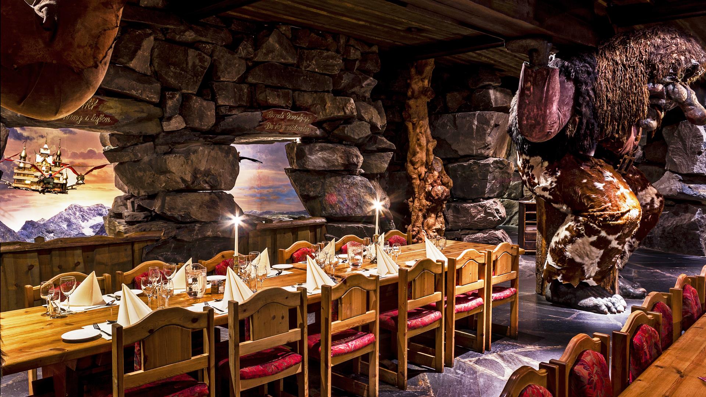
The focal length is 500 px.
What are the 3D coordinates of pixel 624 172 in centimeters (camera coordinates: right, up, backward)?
(266, 25, -492)

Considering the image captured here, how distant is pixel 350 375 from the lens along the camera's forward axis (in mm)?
3416

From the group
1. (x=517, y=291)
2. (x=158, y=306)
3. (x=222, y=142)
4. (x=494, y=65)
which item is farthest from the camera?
(x=494, y=65)

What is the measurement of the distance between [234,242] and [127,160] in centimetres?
135

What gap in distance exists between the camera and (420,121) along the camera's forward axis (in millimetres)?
7117

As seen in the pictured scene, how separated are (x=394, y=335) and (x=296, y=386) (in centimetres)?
85

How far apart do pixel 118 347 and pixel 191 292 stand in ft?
2.71

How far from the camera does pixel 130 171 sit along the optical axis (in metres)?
4.74

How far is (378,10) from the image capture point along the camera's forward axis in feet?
15.5

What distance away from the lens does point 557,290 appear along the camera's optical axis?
498 cm

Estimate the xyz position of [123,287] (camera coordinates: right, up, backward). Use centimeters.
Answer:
(-105, -41, -230)

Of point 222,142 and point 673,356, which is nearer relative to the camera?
point 673,356

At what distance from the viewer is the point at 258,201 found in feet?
25.0

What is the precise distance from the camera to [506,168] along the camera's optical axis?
25.3 ft

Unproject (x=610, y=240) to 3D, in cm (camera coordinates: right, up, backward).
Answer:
(222, -36, -434)

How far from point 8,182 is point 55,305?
11.3ft

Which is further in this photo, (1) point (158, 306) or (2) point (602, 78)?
(2) point (602, 78)

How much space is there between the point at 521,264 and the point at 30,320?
6187 mm

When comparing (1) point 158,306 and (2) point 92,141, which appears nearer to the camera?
(1) point 158,306

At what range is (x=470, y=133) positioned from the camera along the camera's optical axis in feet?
24.2

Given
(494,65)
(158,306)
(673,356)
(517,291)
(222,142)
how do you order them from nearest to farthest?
(673,356) < (158,306) < (517,291) < (222,142) < (494,65)

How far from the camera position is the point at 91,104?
4.12 meters

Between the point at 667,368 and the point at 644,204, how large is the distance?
136 inches
